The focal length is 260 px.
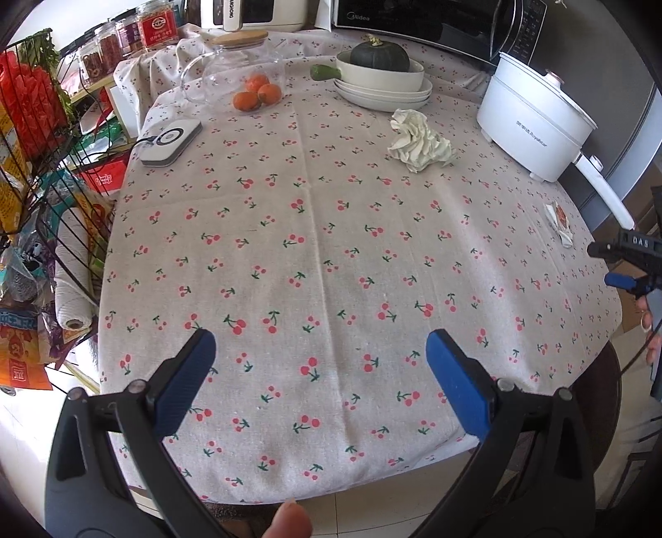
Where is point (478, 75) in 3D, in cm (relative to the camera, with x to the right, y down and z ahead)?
(36.9, -43.4, 38.7)

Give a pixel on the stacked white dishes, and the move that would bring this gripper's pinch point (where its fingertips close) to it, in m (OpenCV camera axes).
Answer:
[382, 86], offset (0.093, -0.295, 0.178)

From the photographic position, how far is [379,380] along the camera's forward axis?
16.9 centimetres

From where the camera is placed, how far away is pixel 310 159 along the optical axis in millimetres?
280

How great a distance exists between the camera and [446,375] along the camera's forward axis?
0.084 meters

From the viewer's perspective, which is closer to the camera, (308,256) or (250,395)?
(250,395)

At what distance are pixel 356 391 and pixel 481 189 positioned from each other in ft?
0.927

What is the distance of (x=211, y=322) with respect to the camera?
0.595 feet

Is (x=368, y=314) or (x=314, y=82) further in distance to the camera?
(x=314, y=82)

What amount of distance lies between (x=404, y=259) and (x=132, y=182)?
336mm

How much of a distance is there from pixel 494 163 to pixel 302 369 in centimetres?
40.7

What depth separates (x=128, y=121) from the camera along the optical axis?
16.70 inches

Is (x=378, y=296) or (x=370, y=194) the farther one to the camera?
(x=370, y=194)

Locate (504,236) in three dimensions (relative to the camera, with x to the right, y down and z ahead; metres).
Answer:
(0.209, -0.028, 0.234)

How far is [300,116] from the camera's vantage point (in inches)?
12.98

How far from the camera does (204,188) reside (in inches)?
9.74

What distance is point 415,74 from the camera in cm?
29.2

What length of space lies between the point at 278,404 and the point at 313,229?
0.493 ft

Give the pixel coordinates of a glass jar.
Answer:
[232, 68]
